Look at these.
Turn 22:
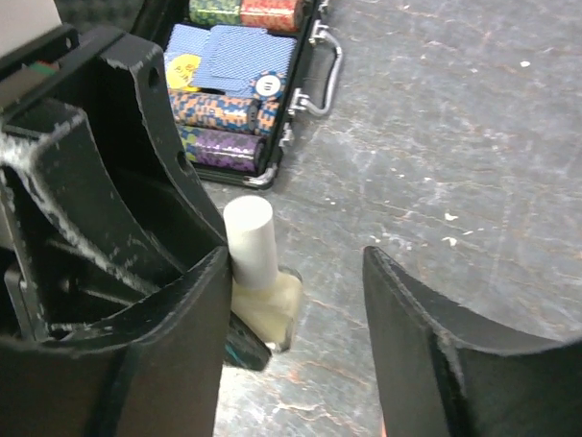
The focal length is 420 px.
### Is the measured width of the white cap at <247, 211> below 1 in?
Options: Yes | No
Yes

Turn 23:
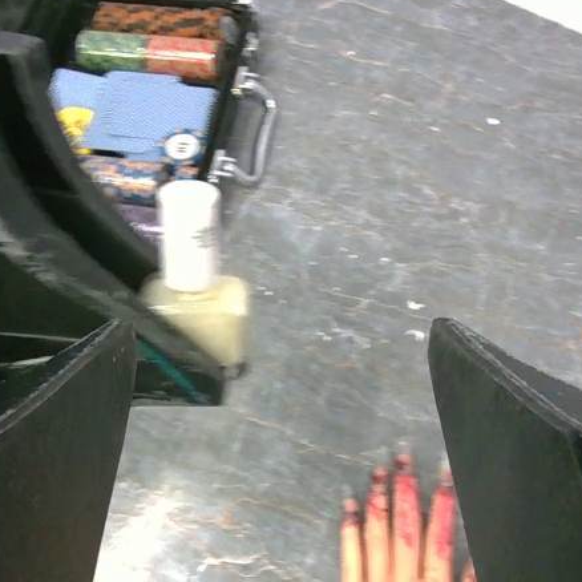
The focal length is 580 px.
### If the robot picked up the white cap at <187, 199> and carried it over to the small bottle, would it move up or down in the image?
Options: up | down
down

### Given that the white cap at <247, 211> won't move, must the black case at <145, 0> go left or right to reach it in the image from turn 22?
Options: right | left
right

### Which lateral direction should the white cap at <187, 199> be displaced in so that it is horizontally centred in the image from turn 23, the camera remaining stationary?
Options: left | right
right

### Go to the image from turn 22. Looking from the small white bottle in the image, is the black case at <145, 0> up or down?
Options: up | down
up

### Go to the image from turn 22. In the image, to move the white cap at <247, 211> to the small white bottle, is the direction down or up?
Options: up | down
down

